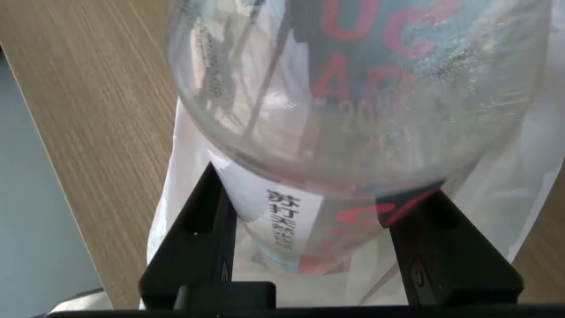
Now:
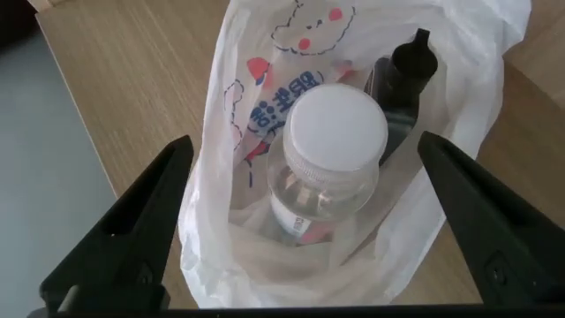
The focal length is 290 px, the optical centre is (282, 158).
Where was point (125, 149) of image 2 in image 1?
[86, 152]
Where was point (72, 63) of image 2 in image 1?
[20, 44]
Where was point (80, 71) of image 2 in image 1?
[30, 54]
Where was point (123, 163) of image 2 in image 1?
[82, 170]
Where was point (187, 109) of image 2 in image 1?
[164, 101]
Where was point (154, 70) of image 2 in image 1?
[124, 54]
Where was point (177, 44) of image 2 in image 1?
[151, 23]
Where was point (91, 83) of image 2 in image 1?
[44, 70]
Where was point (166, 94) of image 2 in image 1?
[138, 84]
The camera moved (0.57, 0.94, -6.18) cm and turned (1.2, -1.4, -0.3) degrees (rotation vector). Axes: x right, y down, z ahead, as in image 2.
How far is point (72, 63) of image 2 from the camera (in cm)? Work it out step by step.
Match in image 1: (20, 44)
Lens distortion: small
Without the rotation = (20, 44) rotated by (-1.2, 1.4, 0.3) degrees = (35, 52)
Shift in x = 35 − 72 = -37 px
Pixels from centre = 35 − 282 = -247 px
Depth = (focal length × move right − pixels from centre × move ahead) ÷ shift = (290 × 0.57 − (-247) × (-6.18)) ÷ (-37) = (165.3 − 1526.46) ÷ (-37) = -1361.16 ÷ (-37) = 36.8 cm
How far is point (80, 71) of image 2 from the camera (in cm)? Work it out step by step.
Match in image 1: (30, 54)
Lens distortion: small
Without the rotation = (30, 54) rotated by (-1.2, 1.4, 0.3) degrees = (44, 62)
Shift in x = 44 − 80 = -36 px
Pixels from centre = 44 − 282 = -238 px
Depth = (focal length × move right − pixels from centre × move ahead) ÷ shift = (290 × 0.57 − (-238) × (-6.18)) ÷ (-36) = (165.3 − 1470.84) ÷ (-36) = -1305.54 ÷ (-36) = 36.3 cm
